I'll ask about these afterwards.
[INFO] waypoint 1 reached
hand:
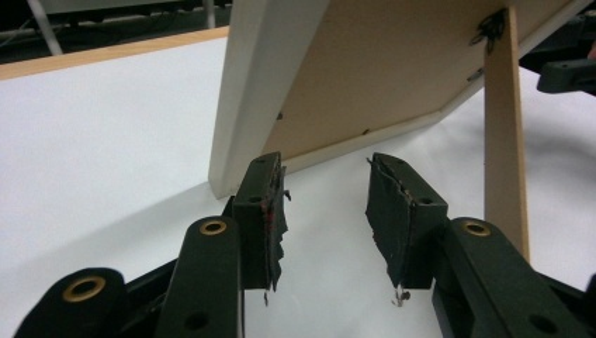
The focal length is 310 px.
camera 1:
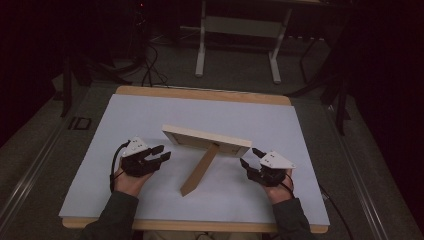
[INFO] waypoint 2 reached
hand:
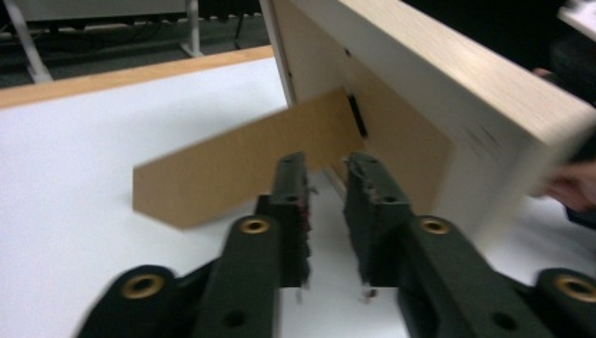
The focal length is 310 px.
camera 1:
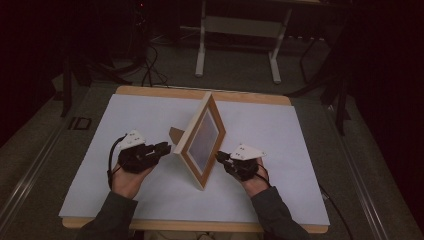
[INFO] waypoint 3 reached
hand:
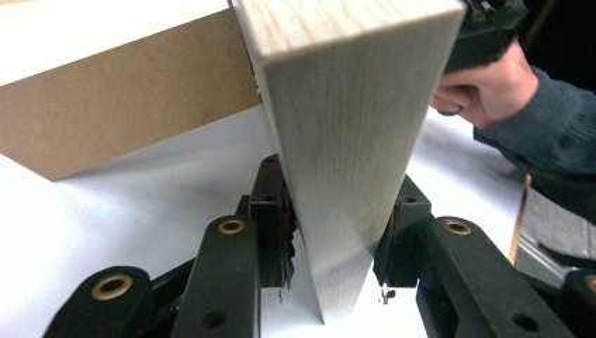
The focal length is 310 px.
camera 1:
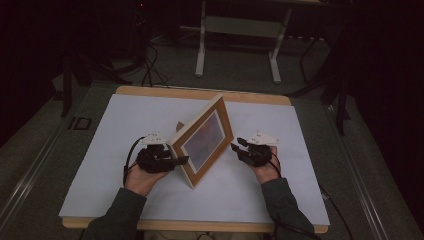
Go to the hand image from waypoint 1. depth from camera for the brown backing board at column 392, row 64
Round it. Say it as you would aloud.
eighteen centimetres
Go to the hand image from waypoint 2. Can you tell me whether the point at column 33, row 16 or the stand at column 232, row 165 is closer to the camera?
the stand at column 232, row 165
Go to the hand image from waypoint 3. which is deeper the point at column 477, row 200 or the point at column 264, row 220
the point at column 477, row 200
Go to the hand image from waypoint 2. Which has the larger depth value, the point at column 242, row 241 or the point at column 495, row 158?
the point at column 495, row 158
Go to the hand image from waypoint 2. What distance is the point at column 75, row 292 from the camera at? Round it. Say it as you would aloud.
twenty centimetres
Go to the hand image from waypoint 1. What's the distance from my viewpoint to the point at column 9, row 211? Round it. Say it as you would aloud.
nineteen centimetres
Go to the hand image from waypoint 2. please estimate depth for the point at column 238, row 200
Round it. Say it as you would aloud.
twenty-three centimetres
